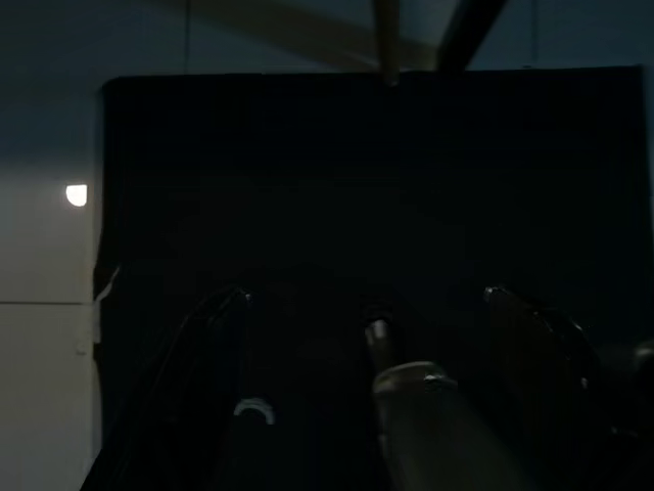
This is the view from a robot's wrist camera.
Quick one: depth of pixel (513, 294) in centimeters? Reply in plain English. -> Close to 10.0 cm.
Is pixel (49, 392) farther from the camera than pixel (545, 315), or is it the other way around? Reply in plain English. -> It's pixel (49, 392).
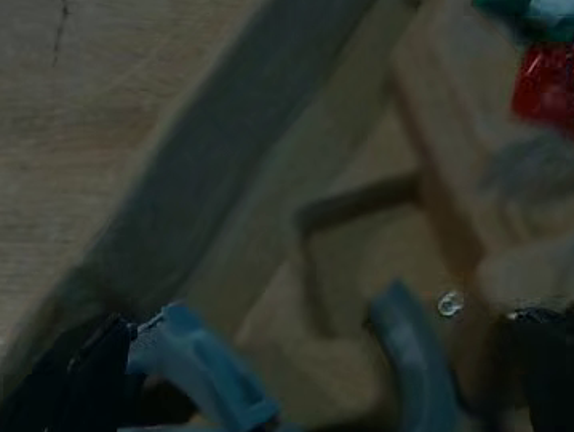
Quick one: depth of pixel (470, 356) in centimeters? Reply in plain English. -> Close to 11.9 cm.
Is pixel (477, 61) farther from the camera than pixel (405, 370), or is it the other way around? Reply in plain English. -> It's pixel (477, 61).
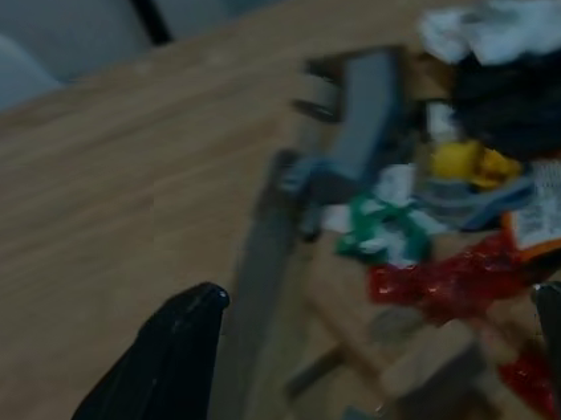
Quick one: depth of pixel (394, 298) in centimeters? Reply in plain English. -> Close to 23.4 cm.
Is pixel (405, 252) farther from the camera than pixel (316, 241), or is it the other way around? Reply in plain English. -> It's pixel (316, 241).
